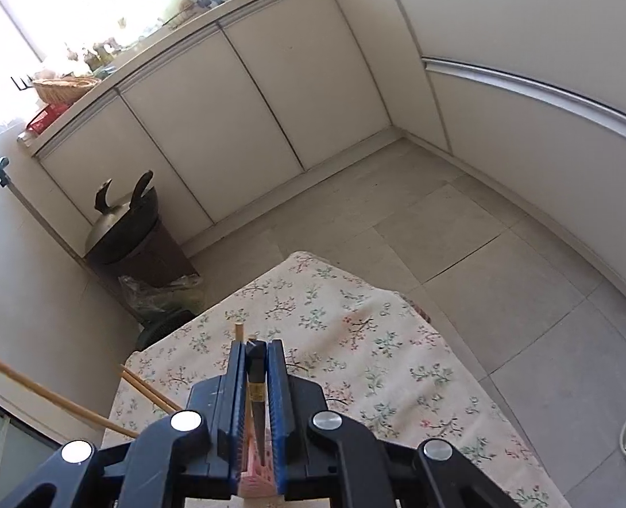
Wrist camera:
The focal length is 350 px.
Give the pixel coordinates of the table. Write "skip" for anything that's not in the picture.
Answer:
column 378, row 346
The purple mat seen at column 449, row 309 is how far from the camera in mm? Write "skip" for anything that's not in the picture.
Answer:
skip
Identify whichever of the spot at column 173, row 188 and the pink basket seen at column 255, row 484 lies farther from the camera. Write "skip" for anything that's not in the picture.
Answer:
the spot at column 173, row 188
